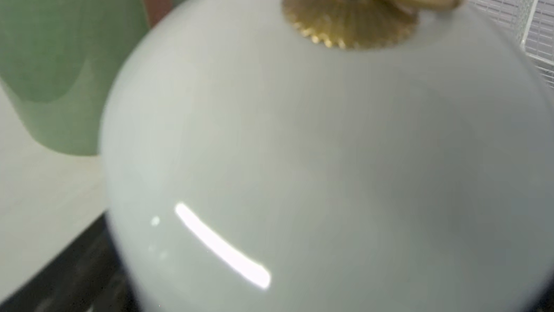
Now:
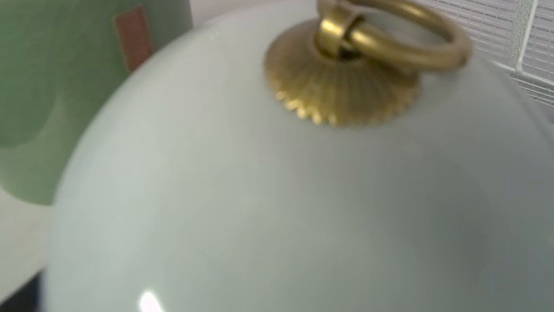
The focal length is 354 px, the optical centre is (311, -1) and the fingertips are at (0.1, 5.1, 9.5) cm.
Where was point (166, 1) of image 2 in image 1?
out of view
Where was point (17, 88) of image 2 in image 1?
[51, 43]
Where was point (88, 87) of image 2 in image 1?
[114, 46]
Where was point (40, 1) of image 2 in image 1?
out of view
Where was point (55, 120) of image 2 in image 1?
[84, 74]
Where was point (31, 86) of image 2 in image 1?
[63, 42]
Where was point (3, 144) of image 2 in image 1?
[37, 98]
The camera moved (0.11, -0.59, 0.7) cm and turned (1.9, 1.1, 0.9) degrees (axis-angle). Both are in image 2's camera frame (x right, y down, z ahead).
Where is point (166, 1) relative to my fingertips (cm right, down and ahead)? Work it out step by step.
In image 1: out of view, so can't triangulate
Estimated depth ~ 11.5 cm
Right of the camera = (x - centre x) * depth / focal length = (166 - 311) * 11.5 / 354 = -4.7 cm
Down from the camera = (y - centre y) * depth / focal length = (1 - (-1)) * 11.5 / 354 = 0.1 cm
Offset = (right, down, depth) - fingertips = (-4.7, 0.1, 11.5) - (0.1, 5.1, 9.5) = (-4.8, -5.0, 2.0) cm
Between the fingers? no
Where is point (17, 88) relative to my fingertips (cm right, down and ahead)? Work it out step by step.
In image 1: (51, 43)
Lens distortion: small
Without the rotation = (51, 43) rotated by (-1.9, -1.1, -0.9) degrees = (40, 60)
Shift in y = 60 - 88 = -28 px
Pixels from centre = 60 - (-1) = 61 px
Depth = (focal length * move down - pixels from centre * move ahead) / shift = (354 * (-0.59) - 61 * 0.7) / (-28) = (-208.86 - 42.7) / (-28) = -251.56 / (-28) = 9.0 cm
Right of the camera ~ -7.5 cm
Down from the camera ~ 2.1 cm
Offset = (right, down, depth) - fingertips = (-7.5, 2.1, 9.0) - (0.1, 5.1, 9.5) = (-7.6, -3.0, -0.5) cm
Between the fingers? no
